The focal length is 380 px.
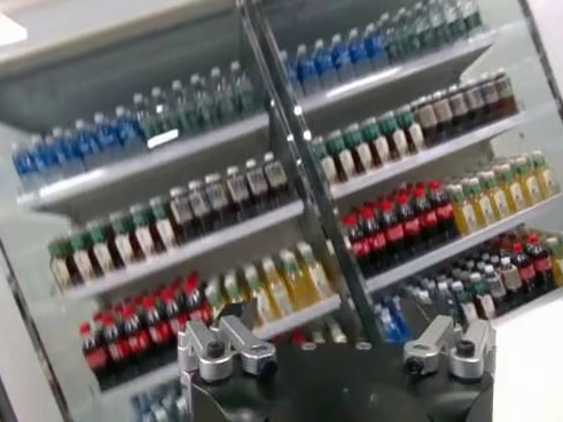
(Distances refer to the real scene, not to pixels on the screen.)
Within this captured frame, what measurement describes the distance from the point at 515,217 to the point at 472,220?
157 millimetres

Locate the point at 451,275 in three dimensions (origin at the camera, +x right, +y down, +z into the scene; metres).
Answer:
(0.691, 0.263, 1.489)

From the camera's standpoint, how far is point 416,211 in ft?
4.532

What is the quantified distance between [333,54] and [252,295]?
94.1cm

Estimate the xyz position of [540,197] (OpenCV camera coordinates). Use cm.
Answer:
(100.9, -5.2, 140.2)

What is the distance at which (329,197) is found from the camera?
1.235m

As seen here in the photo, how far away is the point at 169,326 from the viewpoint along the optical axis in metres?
1.282

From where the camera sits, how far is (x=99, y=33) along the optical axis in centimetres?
118.1

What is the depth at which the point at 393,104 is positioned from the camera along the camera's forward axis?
1.609 m

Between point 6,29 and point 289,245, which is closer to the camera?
point 6,29

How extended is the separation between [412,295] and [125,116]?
4.039 feet

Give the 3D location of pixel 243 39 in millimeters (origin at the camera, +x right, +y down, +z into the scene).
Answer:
(-129, -596, 1334)

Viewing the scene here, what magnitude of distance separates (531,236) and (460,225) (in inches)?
11.86

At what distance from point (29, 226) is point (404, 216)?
1297 millimetres

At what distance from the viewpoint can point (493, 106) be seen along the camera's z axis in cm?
143.3

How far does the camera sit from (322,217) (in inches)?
48.59

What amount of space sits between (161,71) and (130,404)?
1281 millimetres

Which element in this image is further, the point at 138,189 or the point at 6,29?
the point at 138,189

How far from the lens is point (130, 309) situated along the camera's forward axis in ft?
4.329

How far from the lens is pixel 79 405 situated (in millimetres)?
1236
